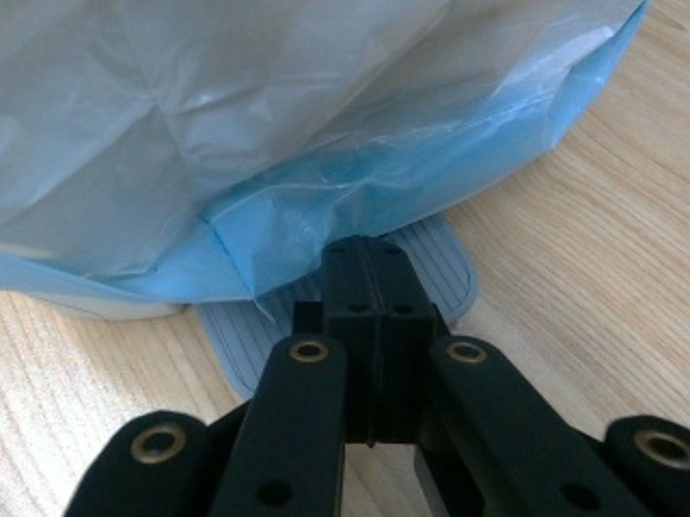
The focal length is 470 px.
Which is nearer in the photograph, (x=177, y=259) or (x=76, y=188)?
(x=76, y=188)

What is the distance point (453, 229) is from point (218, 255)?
0.077m

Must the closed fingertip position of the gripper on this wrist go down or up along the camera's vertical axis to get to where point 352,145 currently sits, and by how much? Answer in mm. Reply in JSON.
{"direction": "up", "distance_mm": 31}

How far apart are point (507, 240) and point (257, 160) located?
0.094 meters

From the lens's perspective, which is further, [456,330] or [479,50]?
[456,330]

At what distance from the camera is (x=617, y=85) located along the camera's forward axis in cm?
17.8

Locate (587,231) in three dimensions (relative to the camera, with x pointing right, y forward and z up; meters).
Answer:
(0.071, 0.143, 0.008)

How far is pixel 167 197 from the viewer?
69mm

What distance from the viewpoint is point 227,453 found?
2.47 inches

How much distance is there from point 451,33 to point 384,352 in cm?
5.5

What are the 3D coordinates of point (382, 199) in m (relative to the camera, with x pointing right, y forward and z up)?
(0.007, 0.095, 0.012)

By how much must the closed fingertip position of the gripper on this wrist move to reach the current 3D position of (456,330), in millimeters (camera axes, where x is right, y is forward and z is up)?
(28, 11, -12)

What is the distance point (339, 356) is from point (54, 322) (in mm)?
93

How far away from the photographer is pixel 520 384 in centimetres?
6.5

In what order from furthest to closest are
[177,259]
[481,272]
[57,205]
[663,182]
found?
[663,182] → [481,272] → [177,259] → [57,205]

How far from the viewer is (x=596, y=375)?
0.120 metres

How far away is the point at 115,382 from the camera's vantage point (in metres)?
0.113

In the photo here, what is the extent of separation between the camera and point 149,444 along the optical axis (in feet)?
0.184

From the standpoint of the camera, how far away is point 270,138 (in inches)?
2.58

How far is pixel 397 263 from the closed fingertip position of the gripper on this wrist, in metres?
0.024

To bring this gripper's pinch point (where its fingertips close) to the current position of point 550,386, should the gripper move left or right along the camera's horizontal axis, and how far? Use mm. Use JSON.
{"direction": "right", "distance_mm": 49}

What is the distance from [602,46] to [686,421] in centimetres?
8.8

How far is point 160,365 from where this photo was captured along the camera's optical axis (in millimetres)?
116

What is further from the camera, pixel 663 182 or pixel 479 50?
pixel 663 182

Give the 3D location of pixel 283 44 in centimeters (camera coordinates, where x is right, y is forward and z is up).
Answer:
(-0.7, 5.6, 2.6)

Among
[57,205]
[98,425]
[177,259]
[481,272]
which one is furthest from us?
[481,272]
